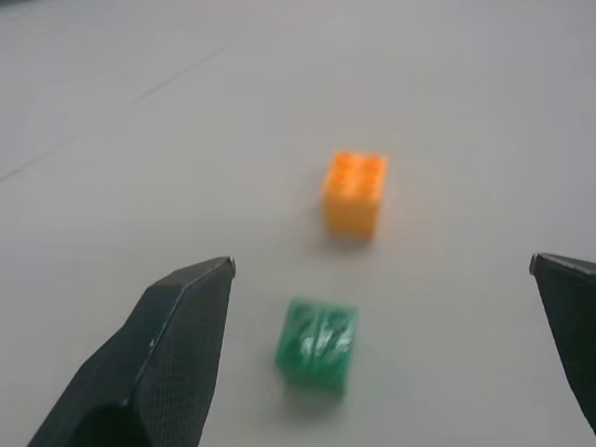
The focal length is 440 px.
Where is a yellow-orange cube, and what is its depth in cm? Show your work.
Location: (356, 191)
Endpoints: (346, 237), (358, 151)
Apparent size = √((358 - 346)² + (237 - 151)²) = 87 px
Actual size ≈ 4.8 cm
Depth = focal length × actual size / apparent size = 440 × 4.8 / 87 = 24.3 cm
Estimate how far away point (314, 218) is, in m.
0.252
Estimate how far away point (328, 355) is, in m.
0.180
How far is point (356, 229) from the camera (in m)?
0.243
